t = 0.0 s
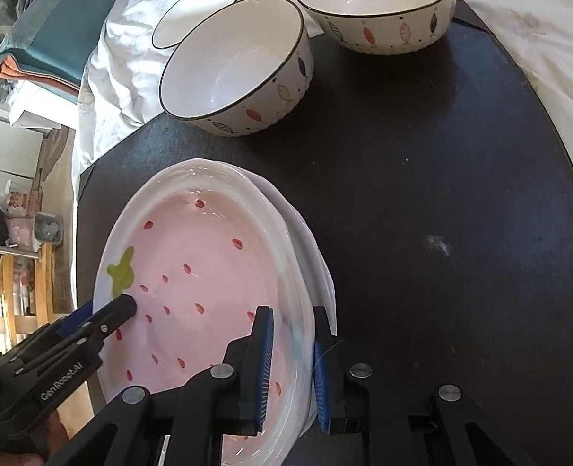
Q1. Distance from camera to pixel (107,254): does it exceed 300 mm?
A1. nope

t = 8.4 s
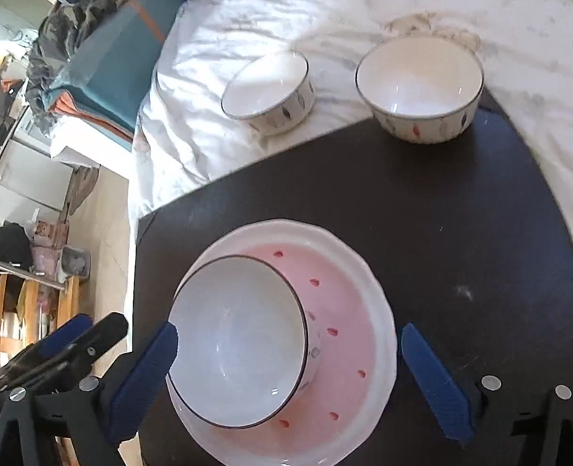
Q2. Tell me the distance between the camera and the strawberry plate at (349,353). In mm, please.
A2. about 189 mm

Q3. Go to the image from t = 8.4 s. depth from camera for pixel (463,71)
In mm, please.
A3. about 193 mm

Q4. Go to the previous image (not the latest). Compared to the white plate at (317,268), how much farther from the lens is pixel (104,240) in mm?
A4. about 149 mm

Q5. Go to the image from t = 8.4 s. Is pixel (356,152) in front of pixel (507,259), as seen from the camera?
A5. nope

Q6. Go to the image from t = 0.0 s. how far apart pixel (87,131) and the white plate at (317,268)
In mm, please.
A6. about 423 mm

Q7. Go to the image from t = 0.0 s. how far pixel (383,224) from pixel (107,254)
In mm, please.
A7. about 197 mm

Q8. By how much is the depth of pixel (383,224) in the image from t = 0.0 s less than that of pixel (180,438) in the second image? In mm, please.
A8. 86 mm

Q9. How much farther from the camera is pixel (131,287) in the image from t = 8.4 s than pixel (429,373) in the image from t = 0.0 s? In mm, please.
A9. 244 mm

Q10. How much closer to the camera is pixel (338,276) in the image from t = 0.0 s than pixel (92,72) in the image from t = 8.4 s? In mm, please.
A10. 253 mm

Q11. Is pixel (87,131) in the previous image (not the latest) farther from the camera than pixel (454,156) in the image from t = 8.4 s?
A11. yep

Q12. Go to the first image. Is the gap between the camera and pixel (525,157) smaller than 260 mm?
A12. yep

